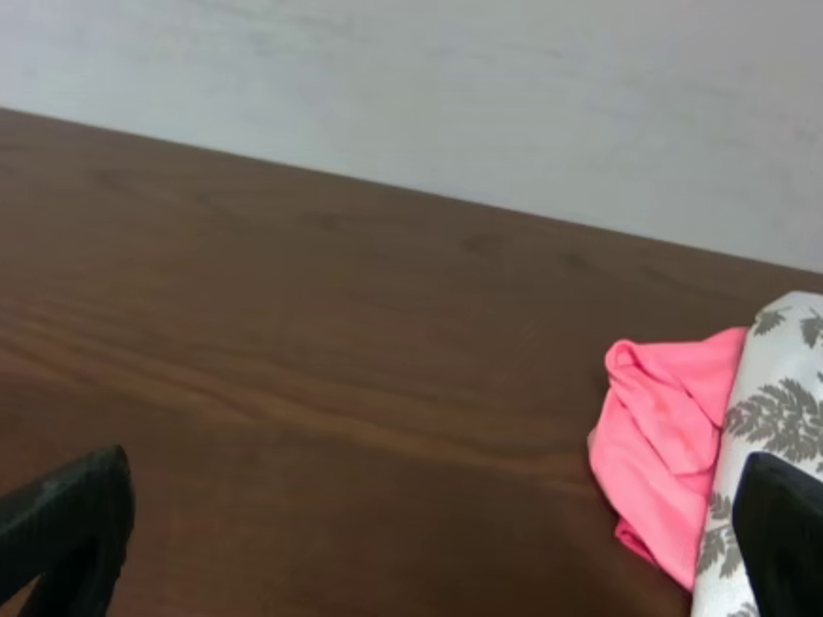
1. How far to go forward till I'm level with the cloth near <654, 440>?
7.2 inches
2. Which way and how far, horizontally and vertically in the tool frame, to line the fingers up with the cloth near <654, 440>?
Right by 4.5 inches and down by 5.5 inches
